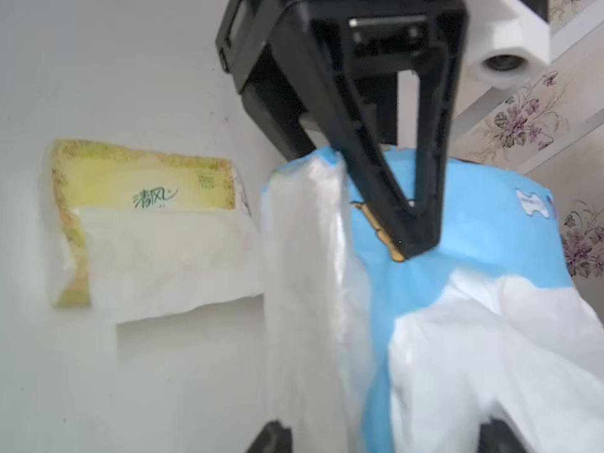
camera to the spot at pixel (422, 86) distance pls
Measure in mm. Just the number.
135

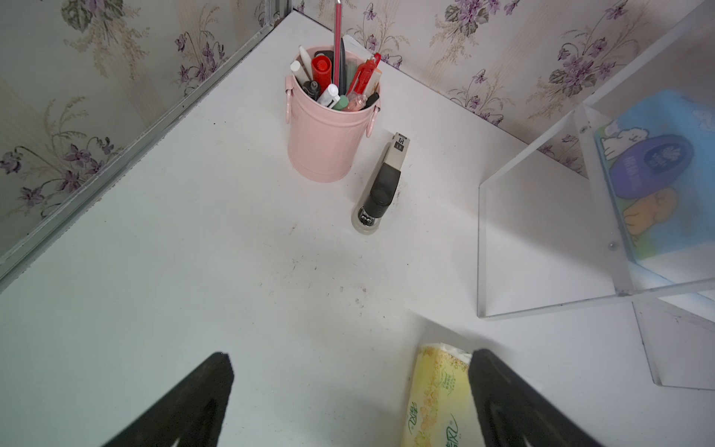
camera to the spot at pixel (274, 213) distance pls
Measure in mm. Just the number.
302

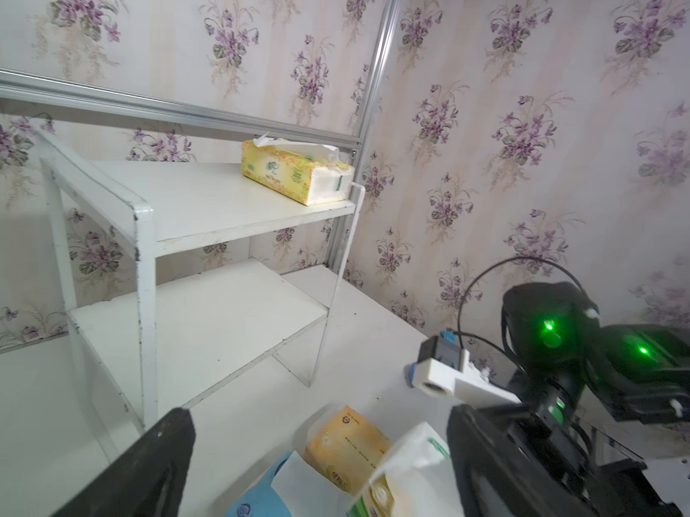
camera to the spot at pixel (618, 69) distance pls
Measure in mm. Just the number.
571

